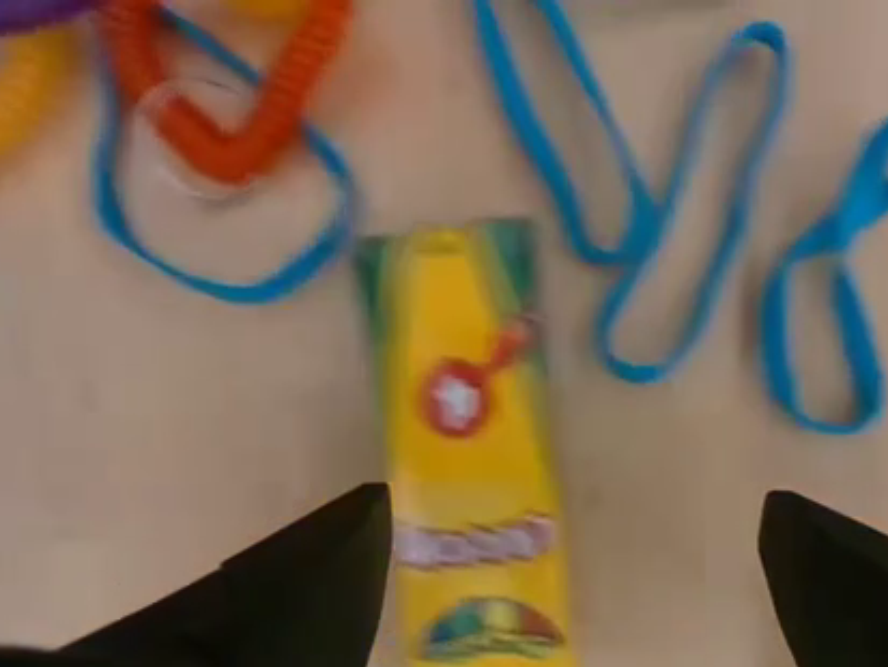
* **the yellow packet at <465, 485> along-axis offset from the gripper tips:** 1.3 cm
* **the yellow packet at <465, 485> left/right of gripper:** left
